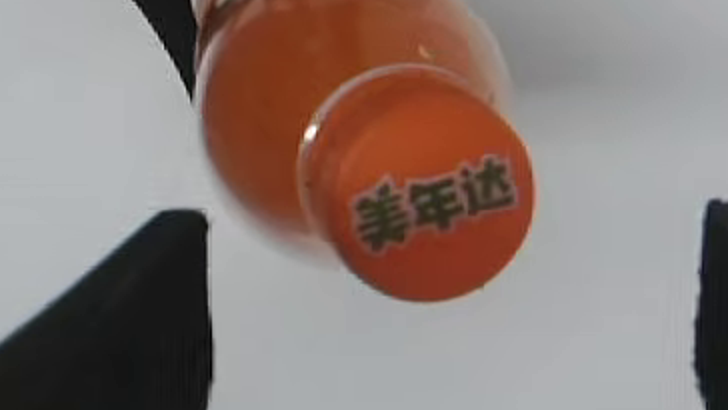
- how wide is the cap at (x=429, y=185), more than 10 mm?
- Yes
